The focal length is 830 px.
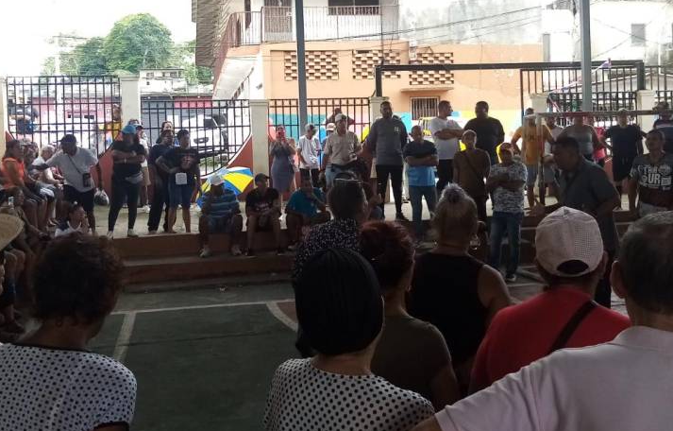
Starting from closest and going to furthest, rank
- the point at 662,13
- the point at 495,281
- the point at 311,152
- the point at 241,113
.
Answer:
the point at 495,281 → the point at 311,152 → the point at 241,113 → the point at 662,13

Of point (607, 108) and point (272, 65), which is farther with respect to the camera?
point (272, 65)

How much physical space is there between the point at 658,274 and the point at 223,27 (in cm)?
3507

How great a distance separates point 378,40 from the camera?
90.4 feet

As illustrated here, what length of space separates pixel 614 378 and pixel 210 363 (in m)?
5.44

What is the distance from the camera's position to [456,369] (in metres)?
3.25

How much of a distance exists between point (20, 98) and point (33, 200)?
9.12 meters

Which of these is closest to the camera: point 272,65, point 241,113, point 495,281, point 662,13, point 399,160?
point 495,281

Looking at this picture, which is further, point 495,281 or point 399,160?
point 399,160

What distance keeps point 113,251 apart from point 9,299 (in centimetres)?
619

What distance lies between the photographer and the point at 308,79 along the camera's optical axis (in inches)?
1042

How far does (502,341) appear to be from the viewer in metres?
2.34

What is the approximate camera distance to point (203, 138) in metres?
20.1

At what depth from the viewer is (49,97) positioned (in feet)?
58.6

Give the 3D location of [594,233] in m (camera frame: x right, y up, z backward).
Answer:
(0.77, -0.05, -2.45)

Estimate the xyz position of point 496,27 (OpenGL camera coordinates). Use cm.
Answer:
(588, 686, -3030)

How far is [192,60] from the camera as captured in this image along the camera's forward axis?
59.4m

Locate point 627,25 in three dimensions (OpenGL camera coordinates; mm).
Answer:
(13241, 8619, -37612)

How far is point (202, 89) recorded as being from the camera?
51445 mm

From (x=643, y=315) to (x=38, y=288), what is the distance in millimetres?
1391

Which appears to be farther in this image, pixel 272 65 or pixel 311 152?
pixel 272 65

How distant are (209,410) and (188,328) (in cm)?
266

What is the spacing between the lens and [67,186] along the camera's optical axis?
1111cm
